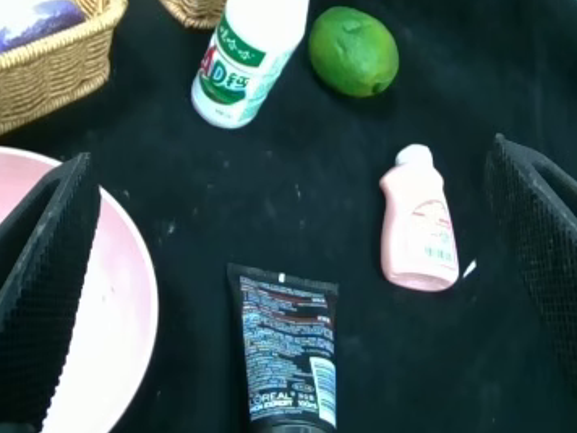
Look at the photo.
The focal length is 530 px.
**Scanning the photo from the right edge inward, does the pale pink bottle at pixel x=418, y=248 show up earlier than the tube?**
yes

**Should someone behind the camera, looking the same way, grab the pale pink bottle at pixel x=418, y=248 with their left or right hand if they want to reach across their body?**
left

